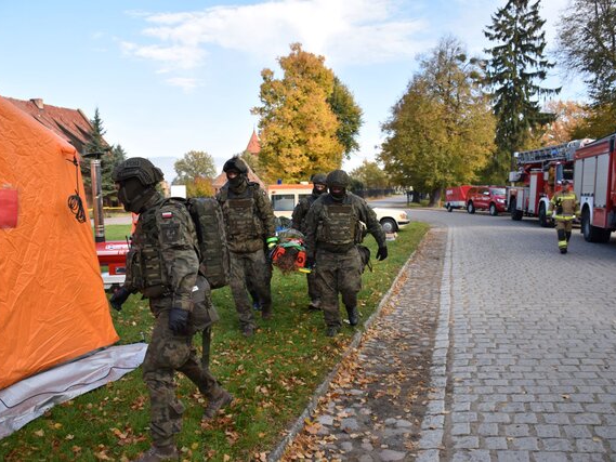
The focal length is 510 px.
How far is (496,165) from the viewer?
45439 mm

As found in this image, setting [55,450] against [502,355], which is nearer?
[55,450]

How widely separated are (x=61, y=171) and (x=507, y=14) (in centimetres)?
4627

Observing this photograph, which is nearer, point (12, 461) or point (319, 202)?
point (12, 461)

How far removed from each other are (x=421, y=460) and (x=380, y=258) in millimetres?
3158

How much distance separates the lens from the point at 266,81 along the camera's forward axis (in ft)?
113

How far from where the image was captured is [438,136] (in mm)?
41231

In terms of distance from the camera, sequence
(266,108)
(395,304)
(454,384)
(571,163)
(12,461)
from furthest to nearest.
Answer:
1. (266,108)
2. (571,163)
3. (395,304)
4. (454,384)
5. (12,461)

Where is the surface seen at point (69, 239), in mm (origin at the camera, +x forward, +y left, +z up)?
(5194, 2462, -89)

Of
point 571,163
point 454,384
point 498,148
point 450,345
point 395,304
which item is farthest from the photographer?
point 498,148

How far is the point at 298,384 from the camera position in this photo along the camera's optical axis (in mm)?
4679

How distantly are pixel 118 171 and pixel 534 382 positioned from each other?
13.5 ft

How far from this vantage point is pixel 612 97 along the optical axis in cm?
2574

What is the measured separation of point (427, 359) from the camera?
5.72 metres

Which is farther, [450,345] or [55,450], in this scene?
[450,345]

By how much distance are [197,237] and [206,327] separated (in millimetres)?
649

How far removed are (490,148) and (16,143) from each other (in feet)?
137

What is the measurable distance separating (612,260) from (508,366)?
8431mm

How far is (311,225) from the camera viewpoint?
6150 millimetres

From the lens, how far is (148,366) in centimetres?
333

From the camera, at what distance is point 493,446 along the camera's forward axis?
368 cm

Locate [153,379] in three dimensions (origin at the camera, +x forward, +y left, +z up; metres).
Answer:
(3.33, 1.02, -0.98)

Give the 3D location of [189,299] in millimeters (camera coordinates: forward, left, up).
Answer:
(3231, 756, -436)
